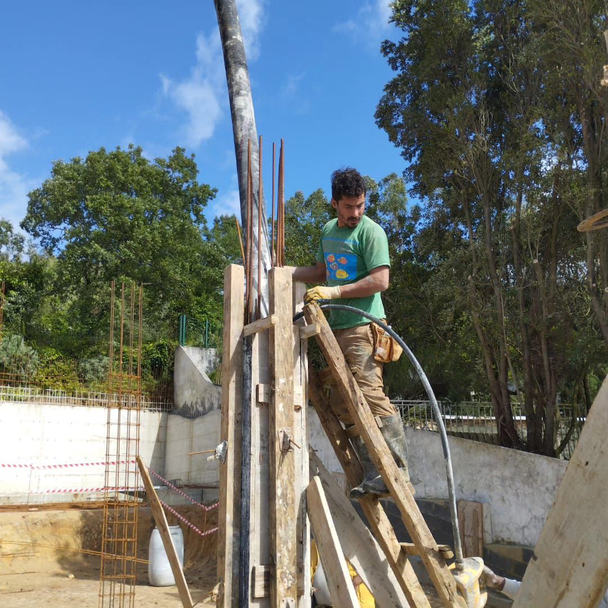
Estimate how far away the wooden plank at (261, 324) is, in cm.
301.8
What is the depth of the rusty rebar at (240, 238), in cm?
367.6
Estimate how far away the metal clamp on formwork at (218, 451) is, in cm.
294.3
